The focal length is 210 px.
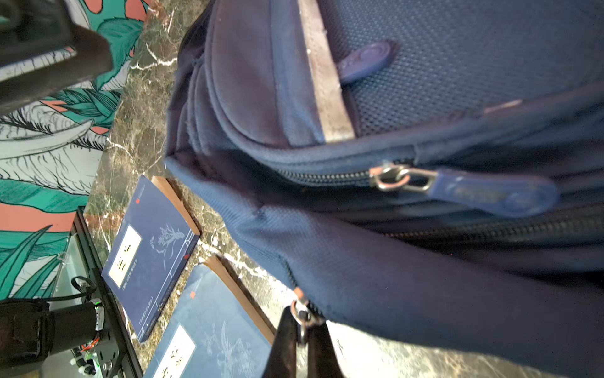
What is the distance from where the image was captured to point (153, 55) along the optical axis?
412 mm

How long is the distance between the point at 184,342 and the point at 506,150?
312 millimetres

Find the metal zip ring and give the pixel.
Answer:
(299, 314)

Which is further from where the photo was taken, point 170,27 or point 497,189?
point 170,27

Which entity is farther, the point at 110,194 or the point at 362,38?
the point at 110,194

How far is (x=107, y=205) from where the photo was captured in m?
0.45

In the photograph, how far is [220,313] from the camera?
222 mm

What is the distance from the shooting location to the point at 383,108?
0.07 metres

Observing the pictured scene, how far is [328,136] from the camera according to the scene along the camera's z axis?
7.6 centimetres

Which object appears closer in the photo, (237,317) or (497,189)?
(497,189)

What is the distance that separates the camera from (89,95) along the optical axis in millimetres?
476

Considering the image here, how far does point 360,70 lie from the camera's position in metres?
0.08

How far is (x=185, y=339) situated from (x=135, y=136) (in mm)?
365

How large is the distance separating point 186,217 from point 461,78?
300 mm

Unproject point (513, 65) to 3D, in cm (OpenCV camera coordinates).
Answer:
(6.2, -3.5, 6.1)

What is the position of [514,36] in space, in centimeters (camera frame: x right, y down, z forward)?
(6.4, -4.5, 6.3)

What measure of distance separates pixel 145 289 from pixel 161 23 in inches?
17.76

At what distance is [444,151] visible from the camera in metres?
0.07
